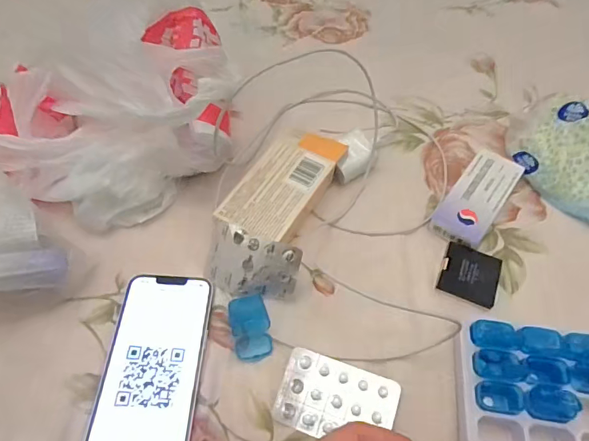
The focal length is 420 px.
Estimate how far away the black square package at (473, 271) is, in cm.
36.3
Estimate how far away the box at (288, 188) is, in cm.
39.6
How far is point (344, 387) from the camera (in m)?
0.305
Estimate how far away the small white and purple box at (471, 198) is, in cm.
40.4
